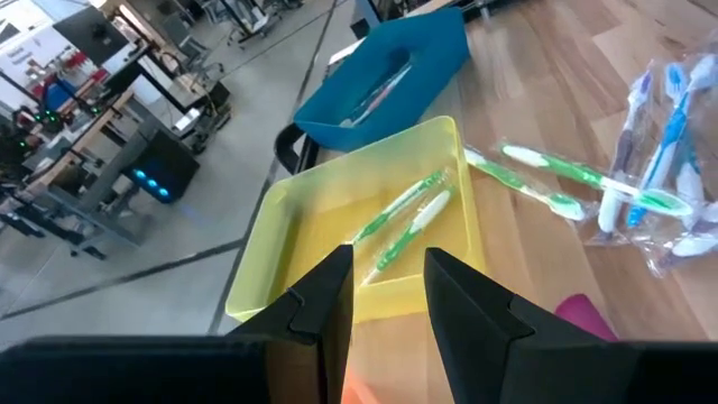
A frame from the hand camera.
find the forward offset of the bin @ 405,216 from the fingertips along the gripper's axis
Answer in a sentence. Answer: The remaining forward travel before the fingers are even with the bin @ 405,216 is 279 millimetres.
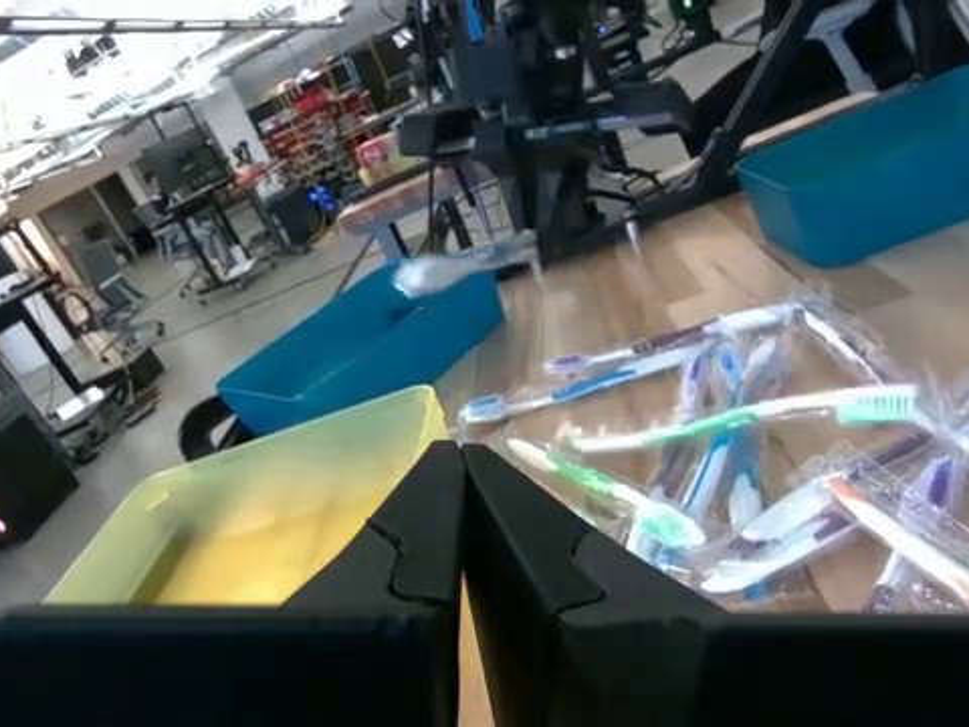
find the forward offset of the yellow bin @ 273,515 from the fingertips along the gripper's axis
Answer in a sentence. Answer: The remaining forward travel before the fingers are even with the yellow bin @ 273,515 is 348 millimetres.
